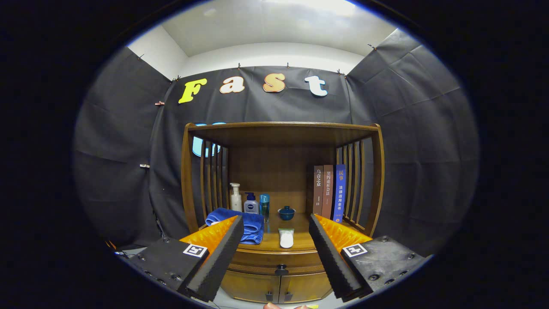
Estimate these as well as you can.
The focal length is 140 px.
Of the spot at (183, 190) and the spot at (330, 69), the more distant from the viewpoint is the spot at (330, 69).
Of the spot at (240, 108) and the tabletop seen at (268, 244), the more distant from the viewpoint is the spot at (240, 108).
Of the spot at (360, 189) and the spot at (360, 96), the more distant from the viewpoint is the spot at (360, 96).
The distance separating the spot at (360, 96) and the tabletop seen at (268, 244) is roughly 1.381 meters.
The spot at (303, 74) and the spot at (360, 189) are 1.274 meters apart.
Seen from the camera, the spot at (303, 74) lies at a depth of 1.103 meters.
The distance between the lens and the spot at (285, 120) is 1.041 meters.
